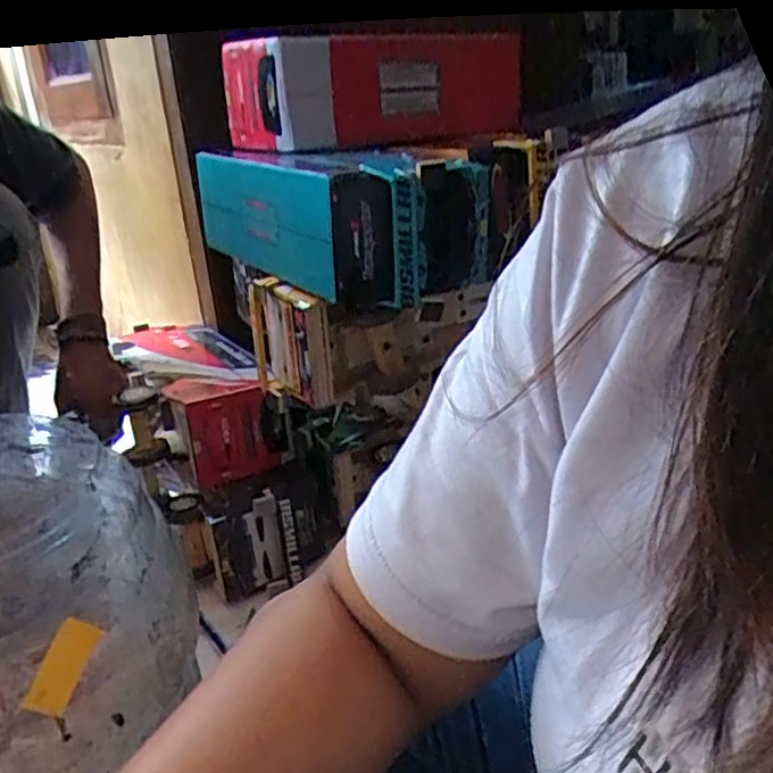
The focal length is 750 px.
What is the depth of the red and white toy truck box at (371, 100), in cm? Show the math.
Edges: (225, 96), (520, 87)
Actual size ≈ 36.6 cm
Size in the image = √((520 − 225)² + (96 − 87)²) = 295 px
Depth = focal length × actual size / size in the image = 750 × 36.6 / 295 = 93.1 cm
